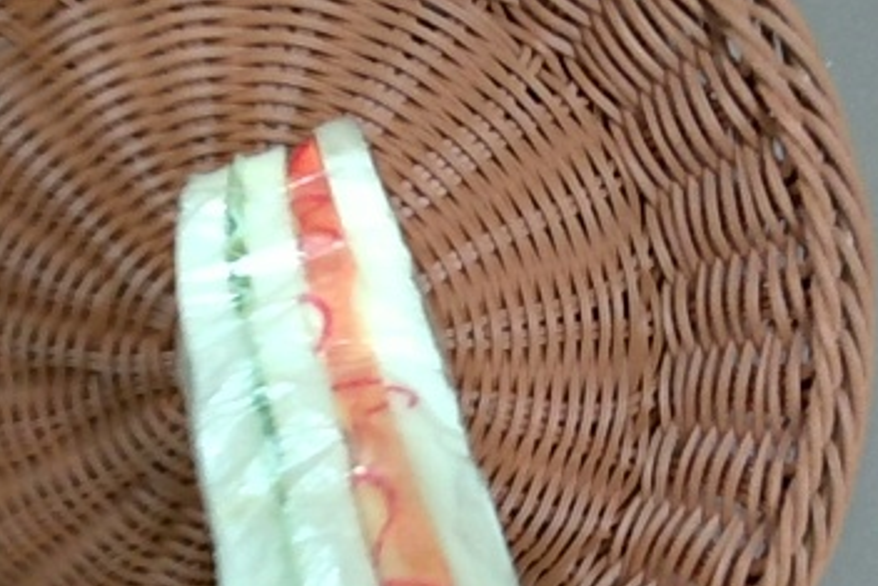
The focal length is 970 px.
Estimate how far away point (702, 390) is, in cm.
24.7
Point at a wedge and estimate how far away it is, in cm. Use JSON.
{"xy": [335, 554], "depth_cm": 15.8}
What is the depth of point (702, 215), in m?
0.240
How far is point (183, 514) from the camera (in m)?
0.264
